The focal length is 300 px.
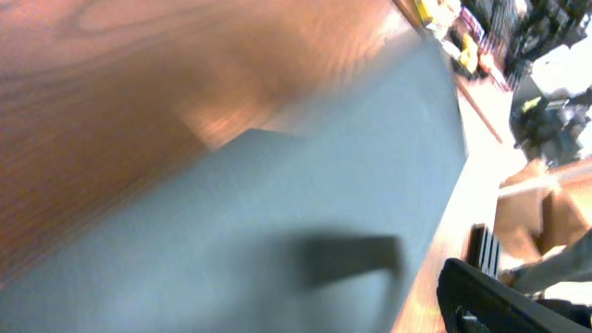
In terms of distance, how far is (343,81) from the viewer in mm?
528

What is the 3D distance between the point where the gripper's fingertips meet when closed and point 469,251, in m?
0.593

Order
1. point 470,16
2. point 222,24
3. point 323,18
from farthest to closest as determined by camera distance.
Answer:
point 470,16 > point 323,18 > point 222,24

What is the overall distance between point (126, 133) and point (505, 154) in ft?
3.067

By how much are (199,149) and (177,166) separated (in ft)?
0.110

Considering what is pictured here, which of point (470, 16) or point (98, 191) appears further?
point (470, 16)

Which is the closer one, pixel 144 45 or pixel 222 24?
pixel 144 45

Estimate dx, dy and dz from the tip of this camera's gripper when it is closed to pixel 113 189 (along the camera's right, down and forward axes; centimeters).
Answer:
(-16.9, -1.3, 18.0)

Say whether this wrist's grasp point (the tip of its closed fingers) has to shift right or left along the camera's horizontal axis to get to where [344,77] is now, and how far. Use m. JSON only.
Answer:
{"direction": "right", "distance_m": 0.083}

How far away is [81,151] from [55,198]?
47 millimetres

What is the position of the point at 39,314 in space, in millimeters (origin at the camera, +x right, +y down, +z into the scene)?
(-189, 108, 218)

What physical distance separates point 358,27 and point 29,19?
0.531 meters

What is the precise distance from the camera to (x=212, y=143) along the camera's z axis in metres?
0.348

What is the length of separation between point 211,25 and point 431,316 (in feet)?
1.743

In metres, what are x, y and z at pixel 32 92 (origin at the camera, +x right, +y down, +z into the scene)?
(-0.237, -0.067, 0.265)

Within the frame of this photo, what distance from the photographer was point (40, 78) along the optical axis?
10.70 inches

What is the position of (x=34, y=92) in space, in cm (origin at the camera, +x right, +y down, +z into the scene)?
(-23.6, -6.6, 26.6)

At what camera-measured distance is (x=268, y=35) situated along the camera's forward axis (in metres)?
0.462

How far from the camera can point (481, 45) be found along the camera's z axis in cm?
97.3

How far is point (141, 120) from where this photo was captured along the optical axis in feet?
1.016

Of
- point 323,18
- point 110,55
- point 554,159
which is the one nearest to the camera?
point 110,55

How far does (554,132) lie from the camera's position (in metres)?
2.959

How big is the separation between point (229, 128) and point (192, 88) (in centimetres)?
6.3

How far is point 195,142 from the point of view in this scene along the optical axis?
336 mm

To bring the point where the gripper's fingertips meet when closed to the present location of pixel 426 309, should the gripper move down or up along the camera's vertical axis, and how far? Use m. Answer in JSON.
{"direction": "down", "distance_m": 0.183}

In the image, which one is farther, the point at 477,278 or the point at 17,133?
the point at 17,133

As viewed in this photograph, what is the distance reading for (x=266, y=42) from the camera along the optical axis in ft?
1.490
